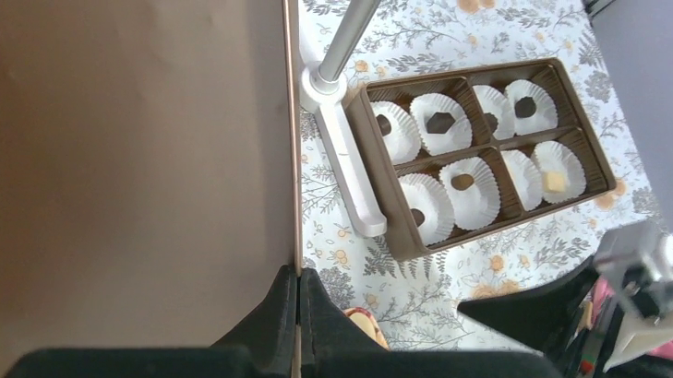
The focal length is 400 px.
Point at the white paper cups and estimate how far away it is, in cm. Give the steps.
Pixel: (477, 194)
Endpoints: (450, 201), (496, 185)
Size in pixels = sqrt((496 - 450)**2 + (201 - 185)**2) = 49 px
Physical size ~ 6.1 cm
Depth = focal length * physical size / size in pixels = 400 * 6.1 / 49 = 49.8 cm
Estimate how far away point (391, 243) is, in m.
0.45
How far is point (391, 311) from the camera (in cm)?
44.1
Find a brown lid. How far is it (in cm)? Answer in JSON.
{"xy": [99, 138], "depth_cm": 17.1}
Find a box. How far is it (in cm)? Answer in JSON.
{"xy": [505, 219], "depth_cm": 48.5}
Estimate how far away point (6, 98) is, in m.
0.17
